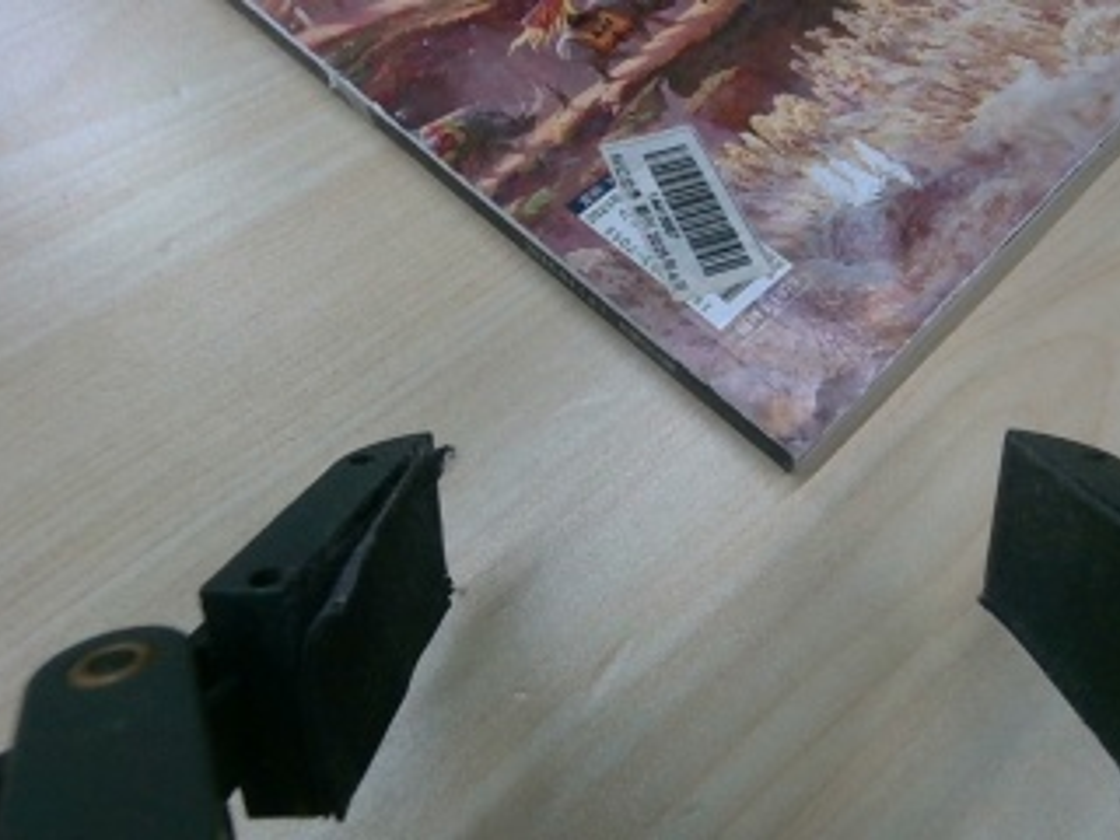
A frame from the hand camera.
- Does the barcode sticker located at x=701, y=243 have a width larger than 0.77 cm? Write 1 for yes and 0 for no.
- 1
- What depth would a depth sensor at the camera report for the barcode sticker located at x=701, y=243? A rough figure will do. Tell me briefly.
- The barcode sticker located at x=701, y=243 sits about 14 cm away.
